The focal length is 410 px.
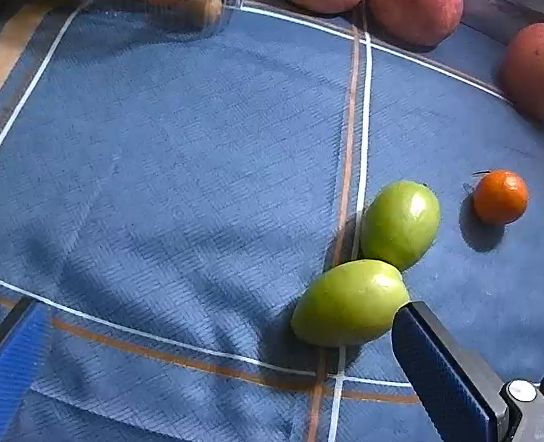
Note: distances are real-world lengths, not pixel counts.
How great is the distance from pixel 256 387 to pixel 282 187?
0.328 feet

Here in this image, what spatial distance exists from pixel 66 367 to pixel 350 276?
0.420ft

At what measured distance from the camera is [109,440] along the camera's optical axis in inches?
5.81

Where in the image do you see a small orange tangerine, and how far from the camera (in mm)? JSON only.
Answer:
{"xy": [500, 197], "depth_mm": 216}

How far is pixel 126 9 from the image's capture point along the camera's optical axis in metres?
0.229

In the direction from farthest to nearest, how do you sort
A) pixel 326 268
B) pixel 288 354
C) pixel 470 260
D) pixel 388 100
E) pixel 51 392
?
pixel 388 100 > pixel 470 260 > pixel 326 268 > pixel 288 354 > pixel 51 392

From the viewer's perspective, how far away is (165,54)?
226 millimetres

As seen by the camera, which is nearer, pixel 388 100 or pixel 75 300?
pixel 75 300

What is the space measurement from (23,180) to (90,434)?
0.127 metres

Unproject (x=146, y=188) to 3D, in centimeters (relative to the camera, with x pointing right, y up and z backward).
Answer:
(-6.1, 1.5, -19.3)

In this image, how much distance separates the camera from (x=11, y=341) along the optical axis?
0.264 feet

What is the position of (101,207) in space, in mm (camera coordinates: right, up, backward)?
(-81, 6, -184)

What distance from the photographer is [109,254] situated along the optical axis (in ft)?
0.581

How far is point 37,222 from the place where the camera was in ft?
0.567

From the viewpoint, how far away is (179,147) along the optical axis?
0.206 m

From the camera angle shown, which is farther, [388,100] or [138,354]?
[388,100]

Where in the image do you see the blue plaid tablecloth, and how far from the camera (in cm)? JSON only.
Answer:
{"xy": [145, 145], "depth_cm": 20.1}

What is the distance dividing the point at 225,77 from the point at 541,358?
0.270m

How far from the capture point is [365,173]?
22.8 centimetres
